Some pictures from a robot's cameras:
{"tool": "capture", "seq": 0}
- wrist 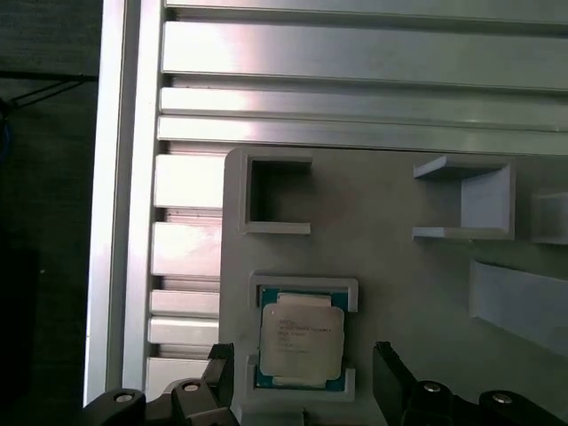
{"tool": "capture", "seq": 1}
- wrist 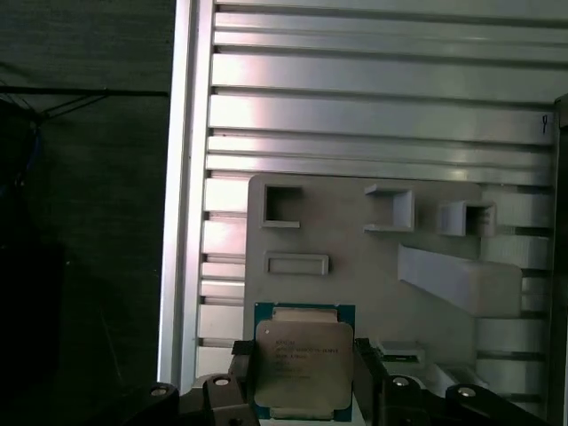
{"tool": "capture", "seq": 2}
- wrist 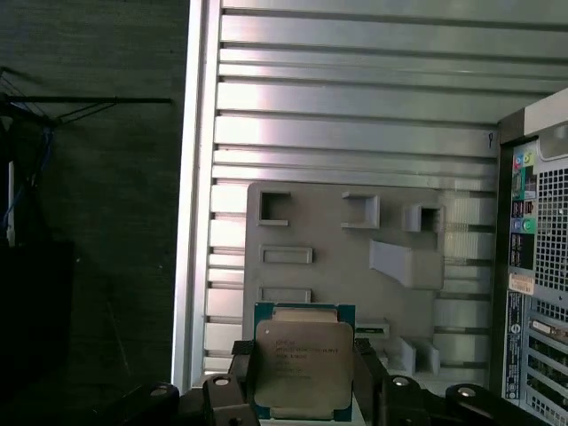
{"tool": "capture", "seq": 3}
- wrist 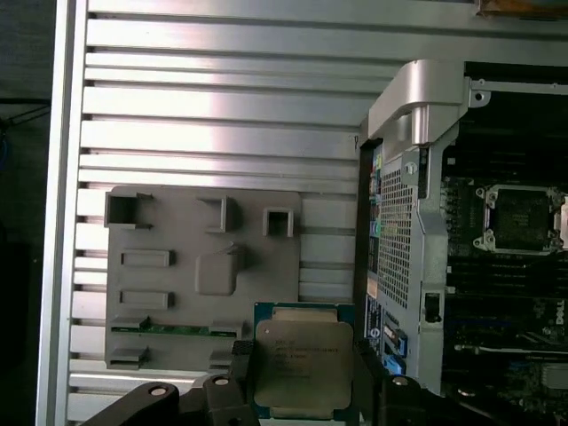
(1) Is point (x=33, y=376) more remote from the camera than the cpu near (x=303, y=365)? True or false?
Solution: true
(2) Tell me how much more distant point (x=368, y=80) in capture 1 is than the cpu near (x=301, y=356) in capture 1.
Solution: ~183 mm
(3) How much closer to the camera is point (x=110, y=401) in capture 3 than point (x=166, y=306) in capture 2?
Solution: 845 mm
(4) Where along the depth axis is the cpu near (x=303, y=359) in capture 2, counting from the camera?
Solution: ~151 mm
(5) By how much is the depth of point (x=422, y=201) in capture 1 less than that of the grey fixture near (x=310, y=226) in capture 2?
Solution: 74 mm
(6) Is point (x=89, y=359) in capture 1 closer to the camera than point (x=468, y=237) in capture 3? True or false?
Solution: false
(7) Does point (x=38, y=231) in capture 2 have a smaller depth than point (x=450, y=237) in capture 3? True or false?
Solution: false
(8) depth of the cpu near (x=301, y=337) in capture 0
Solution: ~183 mm
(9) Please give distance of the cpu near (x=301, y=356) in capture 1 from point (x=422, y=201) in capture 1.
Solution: ~226 mm
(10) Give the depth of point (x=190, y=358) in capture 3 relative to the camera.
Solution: ~399 mm
